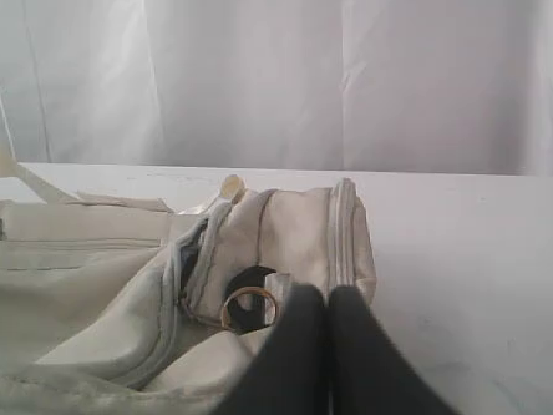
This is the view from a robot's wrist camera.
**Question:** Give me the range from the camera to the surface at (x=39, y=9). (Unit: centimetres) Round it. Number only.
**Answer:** 76

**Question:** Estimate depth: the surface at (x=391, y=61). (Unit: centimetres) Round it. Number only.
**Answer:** 73

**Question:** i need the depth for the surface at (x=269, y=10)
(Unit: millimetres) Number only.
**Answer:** 720

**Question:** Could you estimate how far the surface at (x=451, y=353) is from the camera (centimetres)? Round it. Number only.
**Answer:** 44

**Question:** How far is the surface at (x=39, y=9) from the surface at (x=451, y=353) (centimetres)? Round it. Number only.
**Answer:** 63

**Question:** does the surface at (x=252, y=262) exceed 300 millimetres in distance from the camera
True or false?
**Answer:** True

